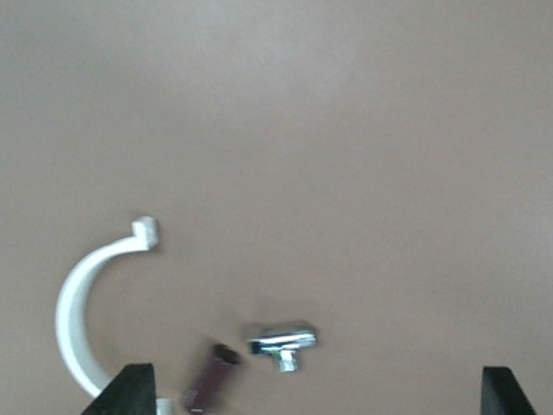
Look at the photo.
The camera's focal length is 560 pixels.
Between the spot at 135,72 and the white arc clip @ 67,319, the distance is 23.9 cm.
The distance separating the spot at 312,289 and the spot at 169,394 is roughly 17.4 cm.
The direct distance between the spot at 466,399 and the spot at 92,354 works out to 35.9 cm.
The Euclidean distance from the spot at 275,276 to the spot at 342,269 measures 6.3 cm.
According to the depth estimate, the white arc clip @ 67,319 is 54.9 cm from the camera.
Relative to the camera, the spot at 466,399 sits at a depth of 49.1 cm.
